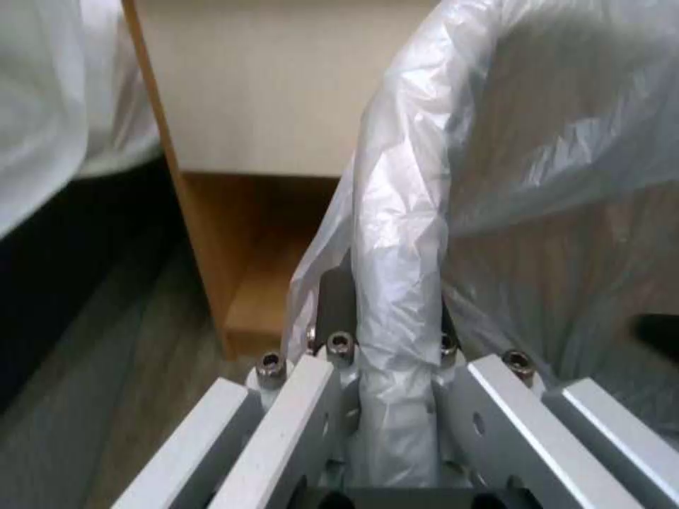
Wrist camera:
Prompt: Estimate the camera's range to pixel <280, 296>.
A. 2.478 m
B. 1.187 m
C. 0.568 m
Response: C

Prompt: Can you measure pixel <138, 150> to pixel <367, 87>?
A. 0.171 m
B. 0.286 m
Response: B

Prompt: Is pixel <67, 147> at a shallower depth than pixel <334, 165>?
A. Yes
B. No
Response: A

